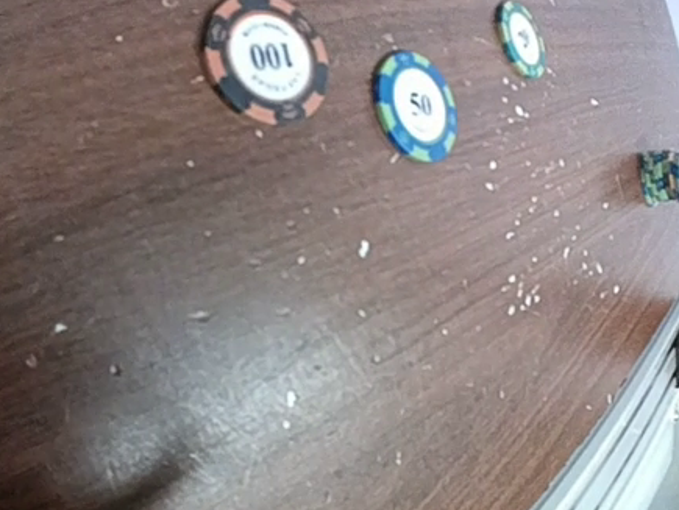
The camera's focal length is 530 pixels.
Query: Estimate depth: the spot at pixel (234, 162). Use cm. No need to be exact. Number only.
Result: 13
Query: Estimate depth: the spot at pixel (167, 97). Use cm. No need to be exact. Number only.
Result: 12
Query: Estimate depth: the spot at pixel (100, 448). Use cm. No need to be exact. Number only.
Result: 10
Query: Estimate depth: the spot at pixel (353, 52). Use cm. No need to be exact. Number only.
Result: 16
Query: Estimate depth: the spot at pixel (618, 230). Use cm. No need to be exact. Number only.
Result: 31
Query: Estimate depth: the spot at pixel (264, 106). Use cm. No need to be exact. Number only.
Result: 14
